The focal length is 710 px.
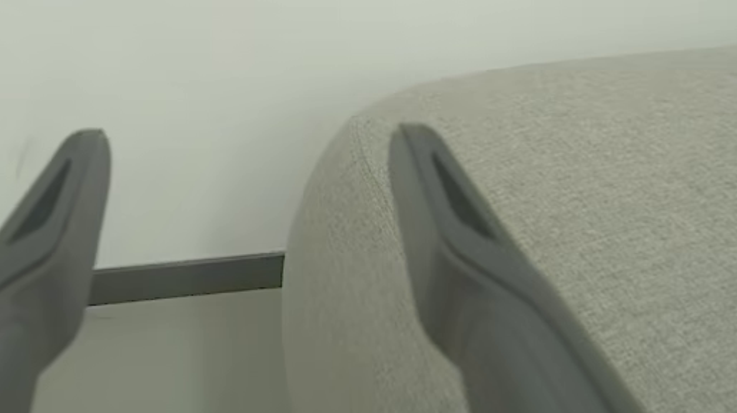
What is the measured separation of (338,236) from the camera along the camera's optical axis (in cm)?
40.4

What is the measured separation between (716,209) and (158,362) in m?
0.54

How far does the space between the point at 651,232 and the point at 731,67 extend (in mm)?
205

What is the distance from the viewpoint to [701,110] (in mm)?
403

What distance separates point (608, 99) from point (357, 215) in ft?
0.49

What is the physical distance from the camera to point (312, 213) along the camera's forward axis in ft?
1.49

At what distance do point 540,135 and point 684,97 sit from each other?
0.09m

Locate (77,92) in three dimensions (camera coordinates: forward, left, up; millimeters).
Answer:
(614, 263, 108)

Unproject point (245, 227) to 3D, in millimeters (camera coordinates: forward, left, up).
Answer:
(758, 129, -20)

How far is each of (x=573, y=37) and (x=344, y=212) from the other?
40.1 cm

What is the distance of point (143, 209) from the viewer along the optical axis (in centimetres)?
70.9

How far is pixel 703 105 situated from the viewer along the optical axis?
1.345 ft

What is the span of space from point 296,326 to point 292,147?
28.4cm

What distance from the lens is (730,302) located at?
11.34 inches

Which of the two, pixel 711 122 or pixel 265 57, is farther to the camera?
pixel 265 57

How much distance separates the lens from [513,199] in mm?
345

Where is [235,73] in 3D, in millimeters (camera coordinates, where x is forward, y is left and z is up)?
(647, 120, 127)

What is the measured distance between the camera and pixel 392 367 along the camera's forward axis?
328 mm

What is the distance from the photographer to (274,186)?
0.73 m
